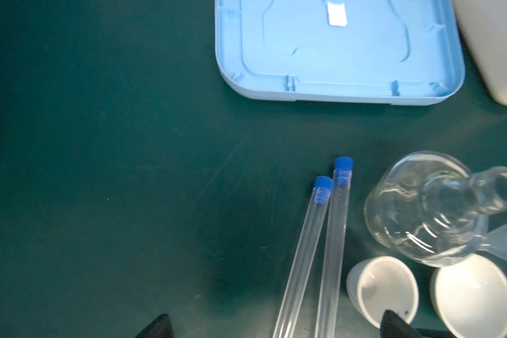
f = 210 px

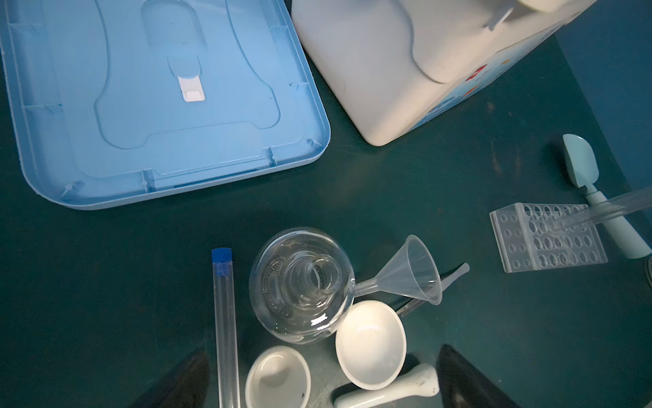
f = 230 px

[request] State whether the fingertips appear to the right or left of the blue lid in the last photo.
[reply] right
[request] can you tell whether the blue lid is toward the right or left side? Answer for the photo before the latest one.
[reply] right
